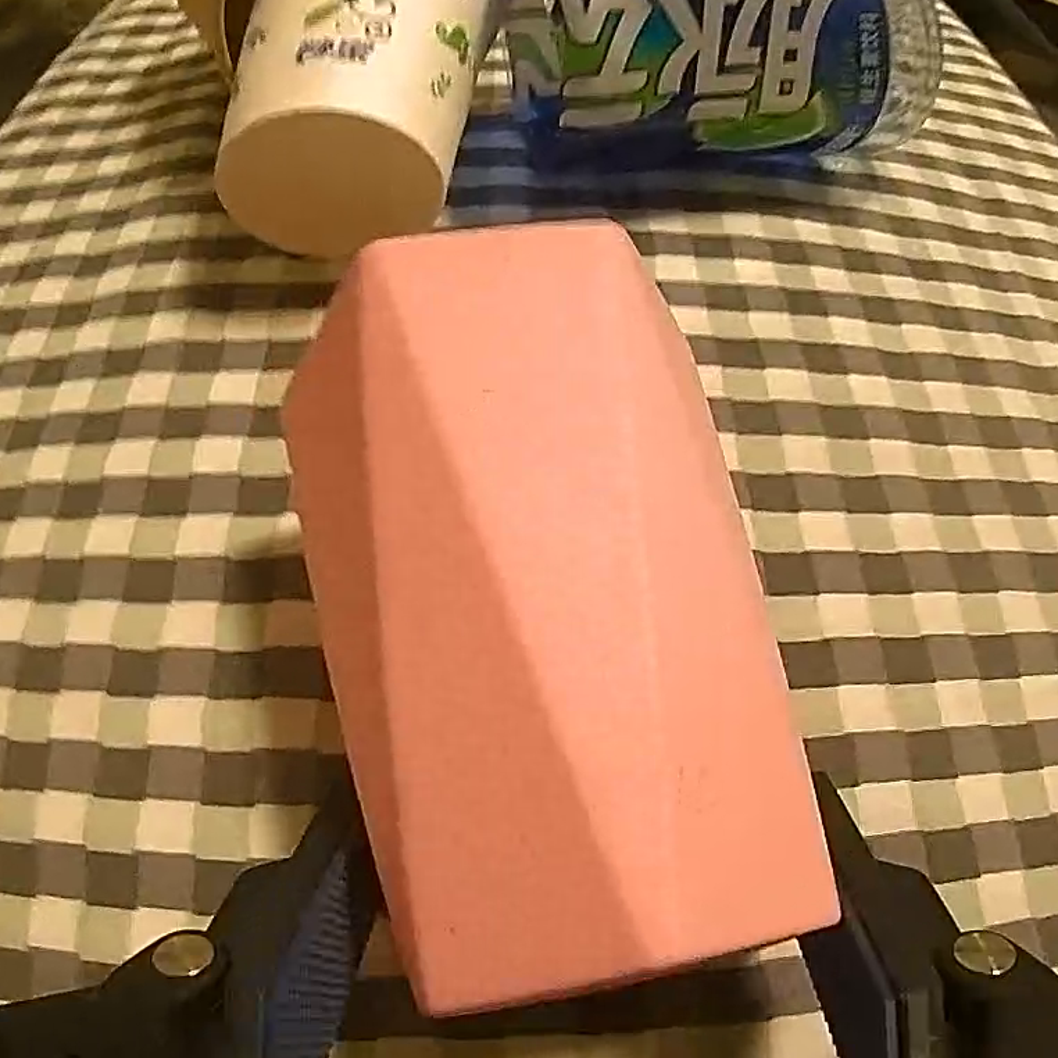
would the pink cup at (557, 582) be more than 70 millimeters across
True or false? False
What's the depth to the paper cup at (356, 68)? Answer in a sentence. The camera is separated from the paper cup at (356, 68) by 15.0 centimeters.
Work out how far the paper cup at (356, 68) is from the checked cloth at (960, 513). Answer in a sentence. Between the paper cup at (356, 68) and the checked cloth at (960, 513), the distance is 15.8 centimeters.
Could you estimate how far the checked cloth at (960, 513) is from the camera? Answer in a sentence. From where the picture was taken, the checked cloth at (960, 513) is about 17.0 centimeters away.
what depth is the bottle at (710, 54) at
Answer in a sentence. The distance between the lens and the bottle at (710, 54) is 17.6 centimeters.
